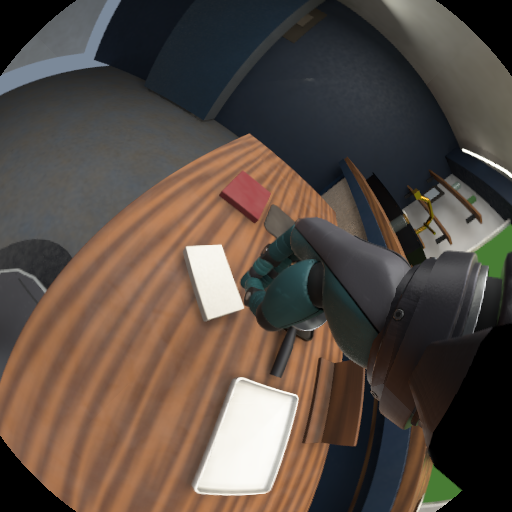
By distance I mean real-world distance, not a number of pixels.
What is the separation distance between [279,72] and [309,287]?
127.17 inches

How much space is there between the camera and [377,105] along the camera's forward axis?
68.11 inches

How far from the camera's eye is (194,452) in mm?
145

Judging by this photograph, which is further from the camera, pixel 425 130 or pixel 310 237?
pixel 425 130

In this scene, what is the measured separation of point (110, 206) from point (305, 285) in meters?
1.411

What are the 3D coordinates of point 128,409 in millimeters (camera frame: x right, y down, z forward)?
(-155, 187, 137)

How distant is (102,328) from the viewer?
0.554 ft

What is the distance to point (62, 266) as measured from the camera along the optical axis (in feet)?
2.108

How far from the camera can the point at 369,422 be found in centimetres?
51.8

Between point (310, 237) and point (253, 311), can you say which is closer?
point (310, 237)

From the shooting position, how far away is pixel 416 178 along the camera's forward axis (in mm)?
2227

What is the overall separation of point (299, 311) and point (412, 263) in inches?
60.34

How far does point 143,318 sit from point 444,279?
0.916ft

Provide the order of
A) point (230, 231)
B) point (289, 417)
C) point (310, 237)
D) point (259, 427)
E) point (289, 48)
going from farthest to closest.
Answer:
point (289, 48) → point (230, 231) → point (289, 417) → point (259, 427) → point (310, 237)

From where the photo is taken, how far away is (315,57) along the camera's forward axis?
59.06 inches

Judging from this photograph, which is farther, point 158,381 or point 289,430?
point 289,430

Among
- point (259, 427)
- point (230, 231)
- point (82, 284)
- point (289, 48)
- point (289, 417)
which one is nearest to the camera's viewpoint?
point (82, 284)

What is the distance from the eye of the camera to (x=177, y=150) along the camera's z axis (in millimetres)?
1663

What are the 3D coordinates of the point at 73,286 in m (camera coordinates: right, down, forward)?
(-0.239, 0.040, 0.162)

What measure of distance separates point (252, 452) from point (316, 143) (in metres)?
3.256

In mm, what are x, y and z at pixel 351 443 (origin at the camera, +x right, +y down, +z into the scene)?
(181, 356, 195)

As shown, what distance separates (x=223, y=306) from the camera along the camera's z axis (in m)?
0.277

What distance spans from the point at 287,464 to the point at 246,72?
3.481m
